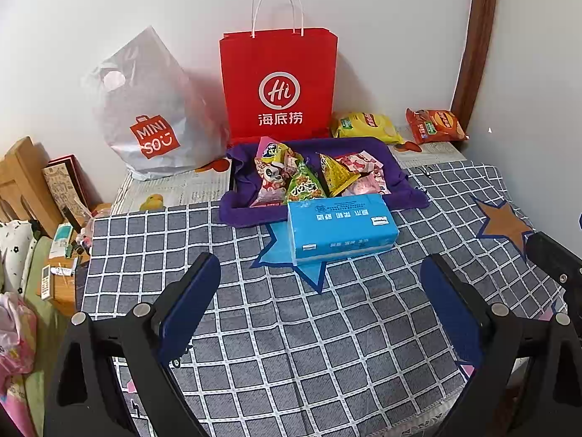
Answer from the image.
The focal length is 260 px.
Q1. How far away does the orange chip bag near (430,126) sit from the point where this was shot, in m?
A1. 0.68 metres

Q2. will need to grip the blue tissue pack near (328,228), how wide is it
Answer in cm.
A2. 9 centimetres

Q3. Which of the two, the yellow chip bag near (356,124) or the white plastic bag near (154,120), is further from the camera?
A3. The yellow chip bag

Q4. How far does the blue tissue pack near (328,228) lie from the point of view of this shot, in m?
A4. 0.36 metres

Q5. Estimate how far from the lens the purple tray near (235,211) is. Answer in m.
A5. 0.40 metres

